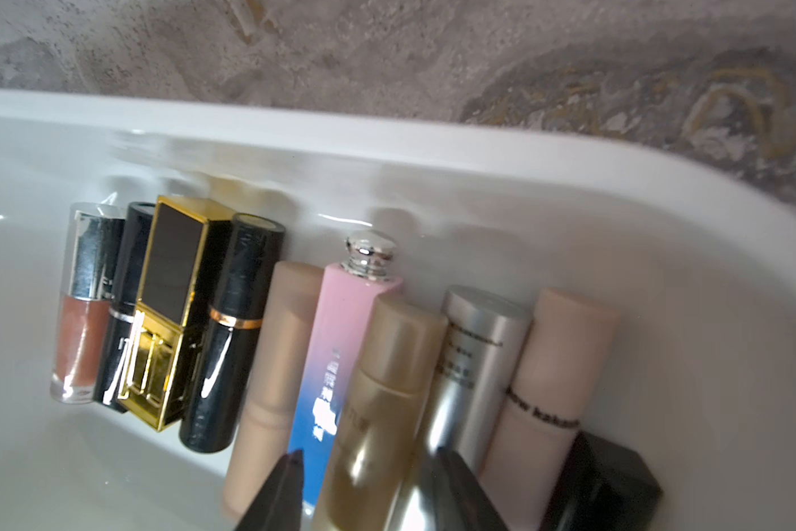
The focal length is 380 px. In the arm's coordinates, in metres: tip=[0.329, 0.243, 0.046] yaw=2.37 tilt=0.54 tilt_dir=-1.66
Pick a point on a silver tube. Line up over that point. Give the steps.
Silver tube: at (474, 361)
Going straight down, the gripper lands at: (378, 471)
Gap right in the picture ≈ 0.022 m
Gap up in the picture ≈ 0.027 m
Picture right, in the arm's axes = (cos(yaw), sin(yaw)) = (cos(2.37), sin(2.37)) = (-0.717, 0.697)
Picture up, in the arm's axes = (-sin(yaw), cos(yaw)) = (-0.697, -0.717)
Move = gap right * picture right + gap up * picture up = 0.022 * (-0.717, 0.697) + 0.027 * (-0.697, -0.717) = (-0.035, -0.004) m
Goal = tip + move = (0.329, 0.243) + (-0.035, -0.004) = (0.294, 0.239) m
Distance to move = sqrt((-0.035)^2 + (-0.004)^2) = 0.035 m
Lined up before moving (within 0.02 m)? 0.035 >= 0.02, so no
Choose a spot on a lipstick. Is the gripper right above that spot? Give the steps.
Lipstick: at (381, 395)
Going straight down, the gripper lands at: (378, 471)
Gap right in the picture ≈ 0.000 m
Gap up in the picture ≈ 0.018 m
Picture right, in the arm's axes = (cos(yaw), sin(yaw)) = (cos(2.37), sin(2.37)) = (-0.717, 0.697)
Picture up, in the arm's axes = (-sin(yaw), cos(yaw)) = (-0.697, -0.717)
Move = gap right * picture right + gap up * picture up = 0.000 * (-0.717, 0.697) + 0.018 * (-0.697, -0.717) = (-0.013, -0.013) m
Goal = tip + move = (0.329, 0.243) + (-0.013, -0.013) = (0.316, 0.230) m
Distance to move = sqrt((-0.013)^2 + (-0.013)^2) = 0.018 m
Lined up (within 0.02 m)? 0.018 < 0.02, so yes
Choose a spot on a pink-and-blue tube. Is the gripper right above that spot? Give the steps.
Pink-and-blue tube: at (339, 348)
Going straight down, the gripper lands at: (378, 471)
Gap right in the picture ≈ -0.015 m
Gap up in the picture ≈ 0.026 m
Picture right, in the arm's axes = (cos(yaw), sin(yaw)) = (cos(2.37), sin(2.37)) = (-0.717, 0.697)
Picture up, in the arm's axes = (-sin(yaw), cos(yaw)) = (-0.697, -0.717)
Move = gap right * picture right + gap up * picture up = -0.015 * (-0.717, 0.697) + 0.026 * (-0.697, -0.717) = (-0.007, -0.029) m
Goal = tip + move = (0.329, 0.243) + (-0.007, -0.029) = (0.322, 0.214) m
Distance to move = sqrt((-0.007)^2 + (-0.029)^2) = 0.030 m
Lined up (within 0.02 m)? 0.030 >= 0.02, so no
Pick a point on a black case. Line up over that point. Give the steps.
Black case: at (597, 512)
Going straight down, the gripper lands at: (378, 471)
Gap right in the picture ≈ 0.052 m
Gap up in the picture ≈ -0.006 m
Picture right, in the arm's axes = (cos(yaw), sin(yaw)) = (cos(2.37), sin(2.37)) = (-0.717, 0.697)
Picture up, in the arm's axes = (-sin(yaw), cos(yaw)) = (-0.697, -0.717)
Move = gap right * picture right + gap up * picture up = 0.052 * (-0.717, 0.697) + (-0.006) * (-0.697, -0.717) = (-0.033, 0.041) m
Goal = tip + move = (0.329, 0.243) + (-0.033, 0.041) = (0.296, 0.284) m
Distance to move = sqrt((-0.033)^2 + 0.041^2) = 0.053 m
Lined up before moving (within 0.02 m)? 0.053 >= 0.02, so no
